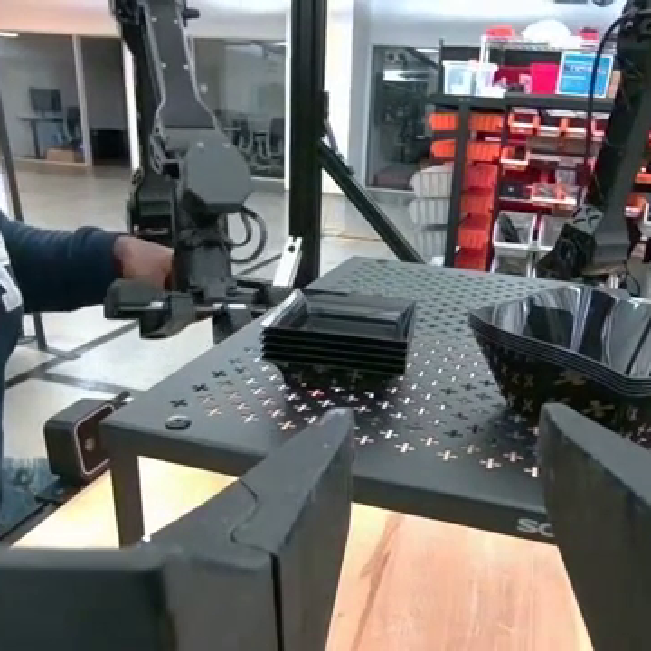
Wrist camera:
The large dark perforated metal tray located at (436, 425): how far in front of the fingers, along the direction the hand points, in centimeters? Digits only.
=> 11.3
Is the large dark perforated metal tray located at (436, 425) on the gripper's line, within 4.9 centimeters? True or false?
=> False
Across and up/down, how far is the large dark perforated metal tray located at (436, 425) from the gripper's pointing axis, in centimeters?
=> right 1.0 and down 6.5
